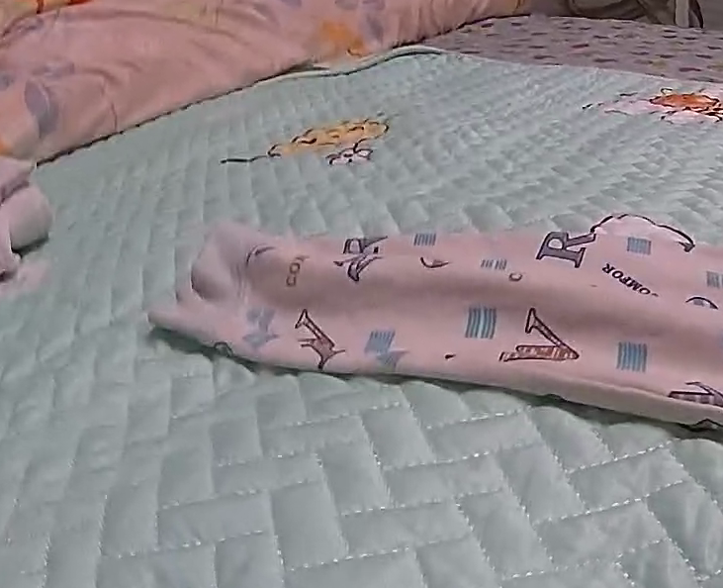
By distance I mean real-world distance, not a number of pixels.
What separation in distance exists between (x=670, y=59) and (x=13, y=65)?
2.509 feet

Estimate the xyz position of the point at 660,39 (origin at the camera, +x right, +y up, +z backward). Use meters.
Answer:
(0.468, 0.439, -1.096)

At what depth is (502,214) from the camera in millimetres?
351

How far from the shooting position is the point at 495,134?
50.0cm

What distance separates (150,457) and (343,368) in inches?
2.69

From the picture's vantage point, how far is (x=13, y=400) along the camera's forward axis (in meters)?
0.256

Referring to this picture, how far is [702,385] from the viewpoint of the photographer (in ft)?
0.661

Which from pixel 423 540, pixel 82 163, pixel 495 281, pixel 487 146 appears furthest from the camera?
pixel 82 163

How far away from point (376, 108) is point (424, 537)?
503mm

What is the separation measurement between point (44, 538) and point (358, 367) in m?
0.112

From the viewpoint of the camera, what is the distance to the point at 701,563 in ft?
0.472

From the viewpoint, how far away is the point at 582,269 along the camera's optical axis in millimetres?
262

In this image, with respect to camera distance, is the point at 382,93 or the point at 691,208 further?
the point at 382,93

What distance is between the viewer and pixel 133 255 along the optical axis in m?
0.375

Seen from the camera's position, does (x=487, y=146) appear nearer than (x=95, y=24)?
Yes

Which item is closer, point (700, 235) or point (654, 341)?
point (654, 341)

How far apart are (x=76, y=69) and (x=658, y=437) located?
2.174ft

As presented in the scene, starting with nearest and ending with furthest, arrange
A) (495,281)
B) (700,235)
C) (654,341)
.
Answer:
(654,341) < (495,281) < (700,235)

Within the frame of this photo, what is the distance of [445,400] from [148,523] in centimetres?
9.3

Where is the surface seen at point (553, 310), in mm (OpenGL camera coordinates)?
(64, -4, -243)

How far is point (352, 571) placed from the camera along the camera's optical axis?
15.8cm

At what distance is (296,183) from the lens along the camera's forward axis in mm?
445

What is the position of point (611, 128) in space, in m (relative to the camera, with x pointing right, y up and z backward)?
(0.173, 0.124, -0.499)
